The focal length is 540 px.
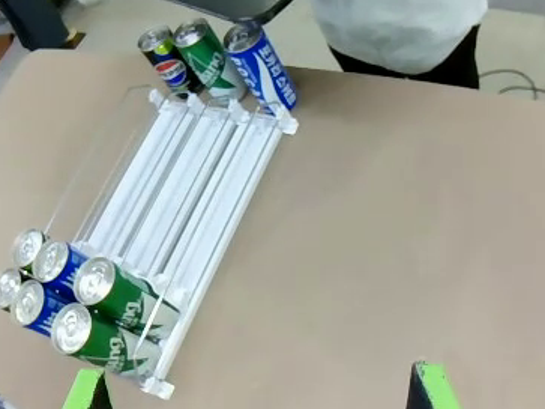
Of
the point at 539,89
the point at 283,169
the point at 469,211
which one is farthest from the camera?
the point at 539,89

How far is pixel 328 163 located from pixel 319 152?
0.84 inches

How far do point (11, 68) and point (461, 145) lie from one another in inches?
112.69

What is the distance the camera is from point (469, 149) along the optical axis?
1.951ft

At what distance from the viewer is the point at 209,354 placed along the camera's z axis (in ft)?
1.965

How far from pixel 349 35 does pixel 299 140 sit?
286 millimetres

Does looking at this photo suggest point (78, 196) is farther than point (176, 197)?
Yes

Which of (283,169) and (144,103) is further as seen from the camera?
(144,103)

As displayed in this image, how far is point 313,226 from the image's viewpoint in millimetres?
626

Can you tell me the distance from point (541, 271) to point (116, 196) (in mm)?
562

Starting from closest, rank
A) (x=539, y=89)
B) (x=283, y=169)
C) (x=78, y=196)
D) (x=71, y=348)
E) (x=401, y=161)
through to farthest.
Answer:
(x=71, y=348), (x=401, y=161), (x=283, y=169), (x=78, y=196), (x=539, y=89)

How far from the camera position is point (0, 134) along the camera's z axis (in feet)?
3.234

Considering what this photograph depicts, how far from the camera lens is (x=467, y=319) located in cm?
51.1

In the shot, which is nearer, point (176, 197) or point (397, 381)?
point (397, 381)

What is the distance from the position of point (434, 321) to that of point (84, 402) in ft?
1.464

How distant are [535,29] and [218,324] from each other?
5.340ft

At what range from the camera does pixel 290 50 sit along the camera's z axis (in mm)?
2050

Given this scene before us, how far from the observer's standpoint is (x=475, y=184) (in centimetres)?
57.5

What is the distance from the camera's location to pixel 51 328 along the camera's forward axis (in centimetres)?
51.3

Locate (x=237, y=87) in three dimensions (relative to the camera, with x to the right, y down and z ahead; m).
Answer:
(-0.048, -0.161, 0.745)

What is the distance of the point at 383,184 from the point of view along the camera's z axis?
616mm

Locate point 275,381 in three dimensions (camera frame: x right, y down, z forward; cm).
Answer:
(0.3, 18.6, 55.6)

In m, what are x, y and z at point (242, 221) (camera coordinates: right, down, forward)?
(-0.037, 0.021, 0.666)
